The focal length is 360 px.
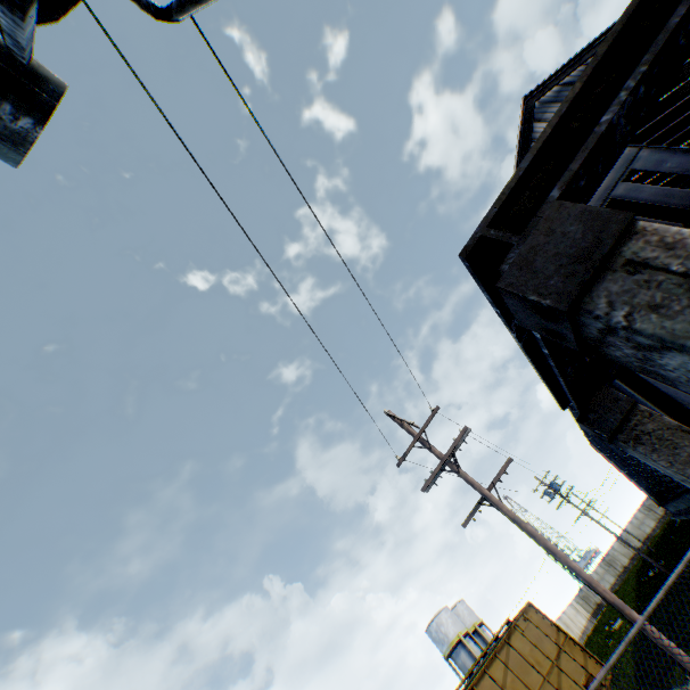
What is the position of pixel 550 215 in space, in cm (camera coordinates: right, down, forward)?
(65, -41, 114)

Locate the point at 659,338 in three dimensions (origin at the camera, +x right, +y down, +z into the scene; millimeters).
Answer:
(761, -17, 882)

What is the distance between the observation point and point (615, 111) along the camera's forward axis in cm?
115

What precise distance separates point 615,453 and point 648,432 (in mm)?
41091

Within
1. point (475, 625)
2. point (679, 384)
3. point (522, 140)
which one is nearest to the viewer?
point (679, 384)

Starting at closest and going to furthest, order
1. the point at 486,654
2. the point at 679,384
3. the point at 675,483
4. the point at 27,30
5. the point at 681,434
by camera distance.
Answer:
the point at 679,384, the point at 27,30, the point at 681,434, the point at 486,654, the point at 675,483

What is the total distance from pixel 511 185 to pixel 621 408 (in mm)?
2172

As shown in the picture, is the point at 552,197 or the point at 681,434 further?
the point at 681,434

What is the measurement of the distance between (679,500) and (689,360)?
39.0 metres

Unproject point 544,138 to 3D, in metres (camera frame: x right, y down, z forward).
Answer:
(0.70, -0.72, 1.26)

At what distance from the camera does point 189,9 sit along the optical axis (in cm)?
209

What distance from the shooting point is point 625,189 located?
16.3 m

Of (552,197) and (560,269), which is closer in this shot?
(560,269)

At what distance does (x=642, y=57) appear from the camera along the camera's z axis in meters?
1.24

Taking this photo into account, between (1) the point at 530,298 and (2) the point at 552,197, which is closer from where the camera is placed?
(1) the point at 530,298

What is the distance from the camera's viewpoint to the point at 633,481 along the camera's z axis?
44270mm

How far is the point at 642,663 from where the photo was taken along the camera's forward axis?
15.7 m

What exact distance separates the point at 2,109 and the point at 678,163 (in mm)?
21830

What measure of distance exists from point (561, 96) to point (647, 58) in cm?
2559

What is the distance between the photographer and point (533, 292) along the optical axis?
1091 millimetres

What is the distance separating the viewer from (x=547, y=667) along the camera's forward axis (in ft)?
45.0

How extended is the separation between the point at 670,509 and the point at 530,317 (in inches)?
2207

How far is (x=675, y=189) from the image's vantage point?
49.5ft
